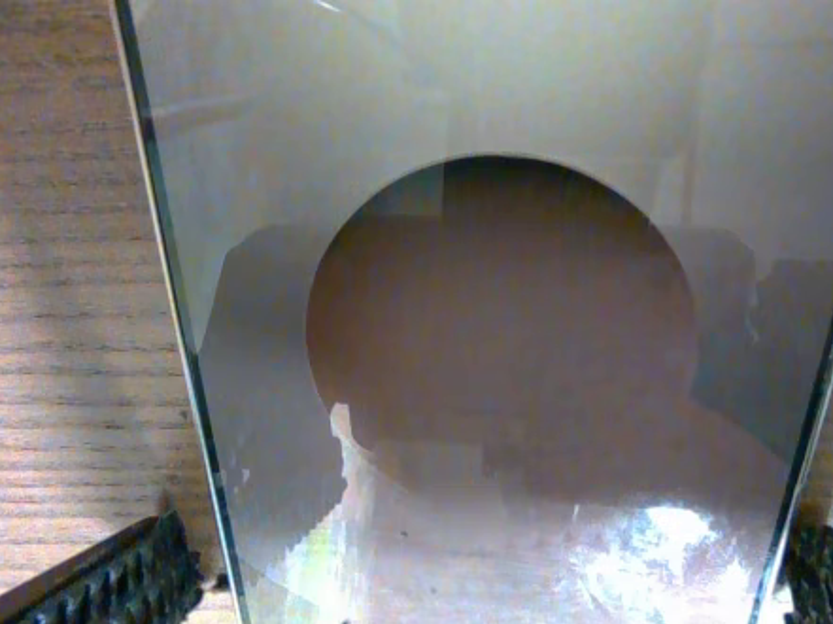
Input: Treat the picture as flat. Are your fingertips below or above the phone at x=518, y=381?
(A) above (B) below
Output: (B)
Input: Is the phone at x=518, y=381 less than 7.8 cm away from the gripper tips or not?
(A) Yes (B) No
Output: (A)
